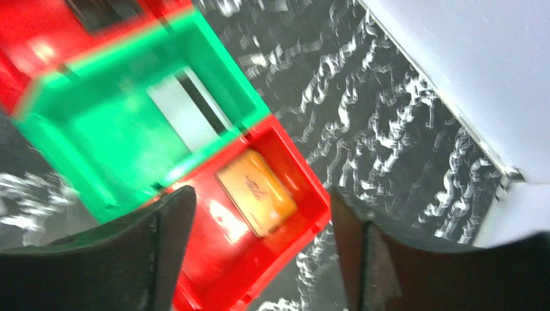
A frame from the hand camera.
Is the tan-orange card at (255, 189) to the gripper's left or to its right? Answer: left
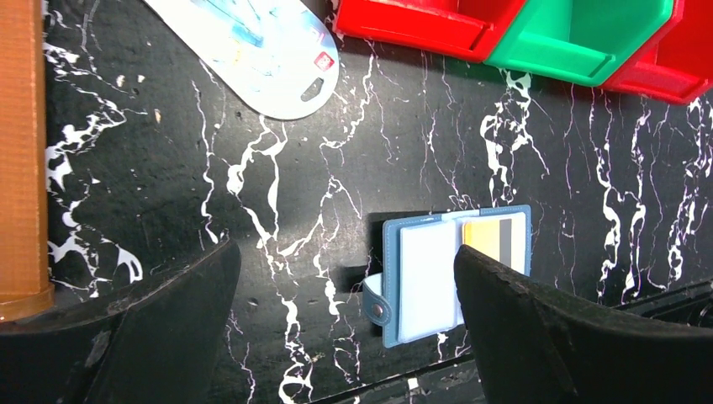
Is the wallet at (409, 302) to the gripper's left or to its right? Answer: right
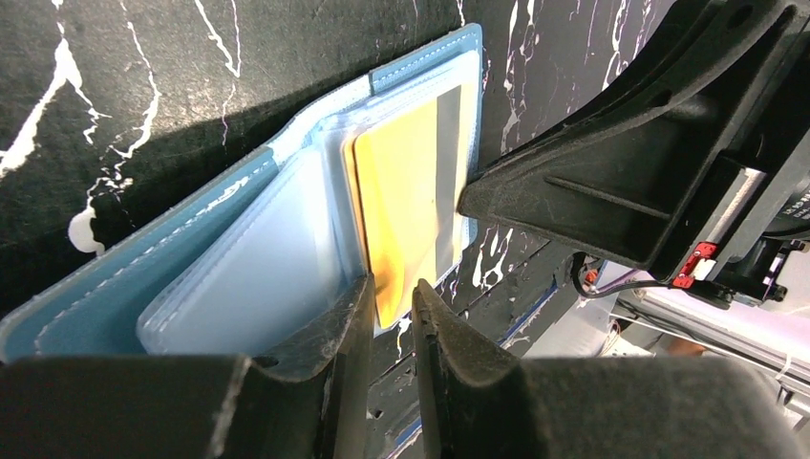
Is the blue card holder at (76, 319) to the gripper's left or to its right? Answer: left
